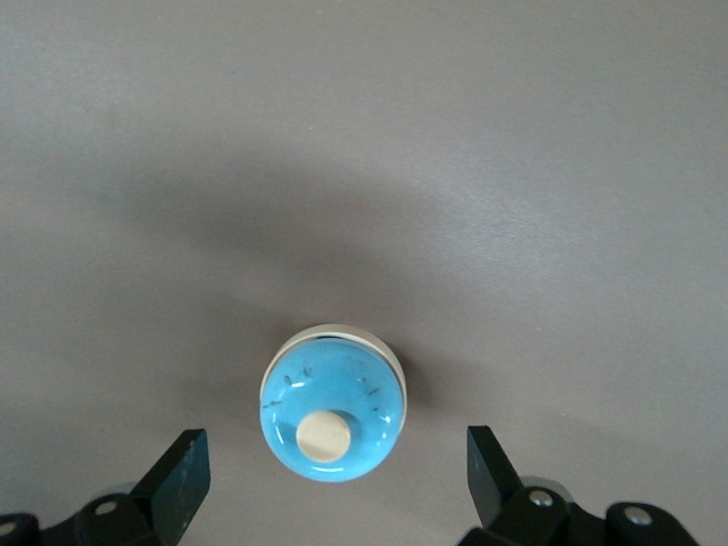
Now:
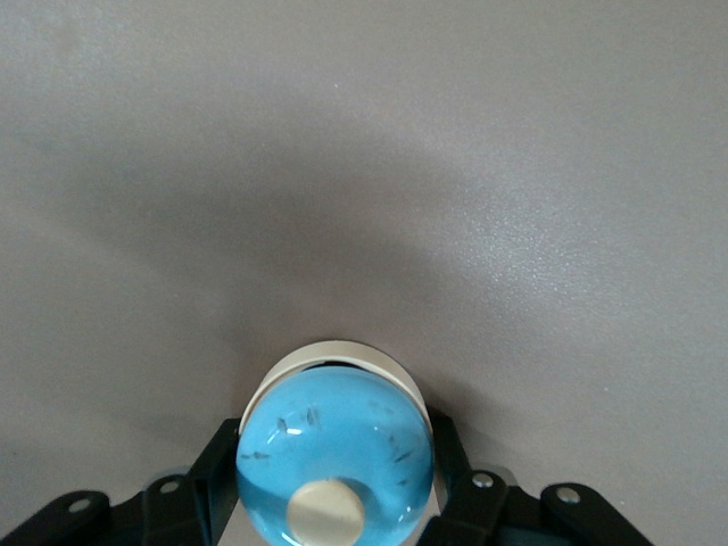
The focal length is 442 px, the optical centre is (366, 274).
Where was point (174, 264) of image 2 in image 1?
[205, 273]
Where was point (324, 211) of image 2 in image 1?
[312, 221]
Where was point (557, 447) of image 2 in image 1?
[511, 382]
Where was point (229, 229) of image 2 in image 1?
[243, 243]
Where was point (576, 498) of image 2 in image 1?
on the gripper
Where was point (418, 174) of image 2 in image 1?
[378, 186]
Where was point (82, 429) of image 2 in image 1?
[149, 406]
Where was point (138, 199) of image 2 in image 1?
[174, 228]
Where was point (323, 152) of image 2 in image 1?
[306, 178]
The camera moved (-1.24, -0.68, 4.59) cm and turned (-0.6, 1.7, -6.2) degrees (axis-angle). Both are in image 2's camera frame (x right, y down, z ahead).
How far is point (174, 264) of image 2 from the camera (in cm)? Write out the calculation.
Match in image 1: (205, 273)
Lens distortion: small
Without the rotation = (205, 273) rotated by (0.6, -1.7, 6.2) degrees = (191, 250)
Disparity in x = 191 - 174 = 17 px
Pixels from centre = 191 - 366 = -175 px
Depth = (focal length * move right - pixels from centre * move ahead) / disparity = (442 * (-1.24) - (-175) * 4.59) / 17 = (-548.08 - (-803.25)) / 17 = 255.17 / 17 = 15.0 cm
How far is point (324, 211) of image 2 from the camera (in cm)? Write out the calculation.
Match in image 1: (312, 221)
Lens distortion: small
Without the rotation = (312, 221) rotated by (0.6, -1.7, 6.2) degrees = (305, 210)
Disparity in x = 305 - 324 = -19 px
Pixels from centre = 305 - 366 = -61 px
Depth = (focal length * move right - pixels from centre * move ahead) / disparity = (442 * (-1.24) - (-61) * 4.59) / (-19) = (-548.08 - (-279.99)) / (-19) = -268.09 / (-19) = 14.1 cm
